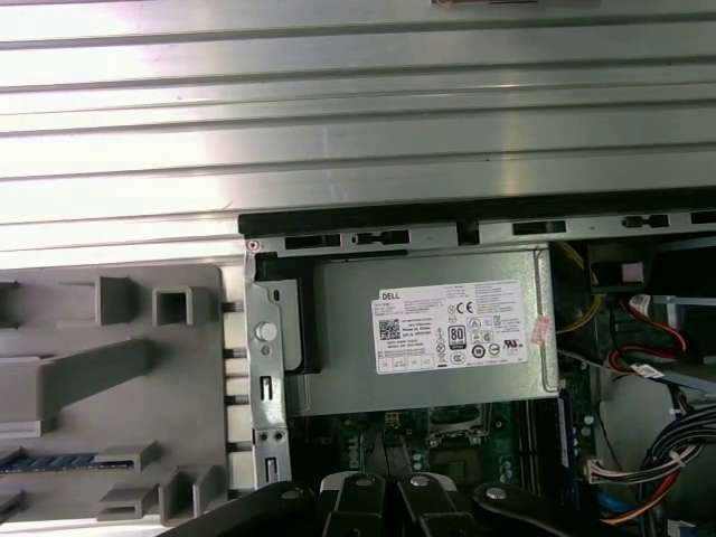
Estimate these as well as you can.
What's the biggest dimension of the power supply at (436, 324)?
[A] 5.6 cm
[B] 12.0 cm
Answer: [B] 12.0 cm
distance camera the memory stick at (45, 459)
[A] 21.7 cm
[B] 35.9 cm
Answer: [B] 35.9 cm
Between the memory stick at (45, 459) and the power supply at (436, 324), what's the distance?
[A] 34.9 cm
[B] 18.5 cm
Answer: [A] 34.9 cm
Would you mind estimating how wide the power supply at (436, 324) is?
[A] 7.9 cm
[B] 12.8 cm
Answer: [A] 7.9 cm
